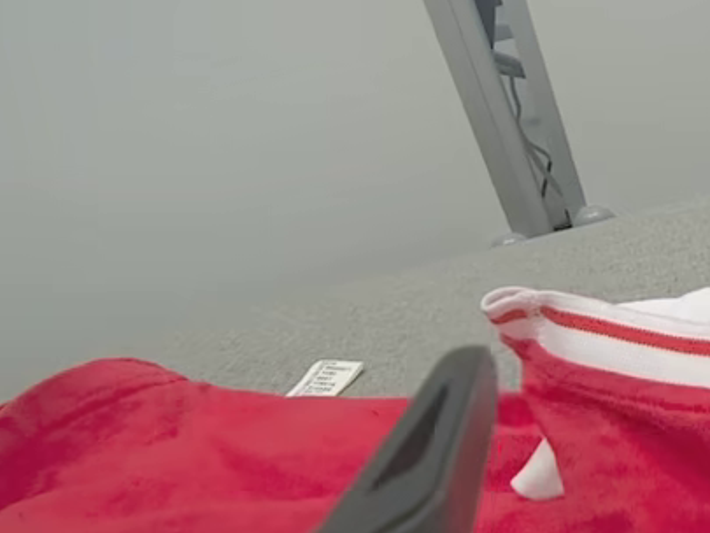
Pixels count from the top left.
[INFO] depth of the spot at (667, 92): 672 mm
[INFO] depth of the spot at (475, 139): 721 mm
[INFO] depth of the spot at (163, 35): 731 mm
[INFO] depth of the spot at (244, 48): 723 mm
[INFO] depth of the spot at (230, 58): 729 mm
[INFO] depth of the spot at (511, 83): 703 mm
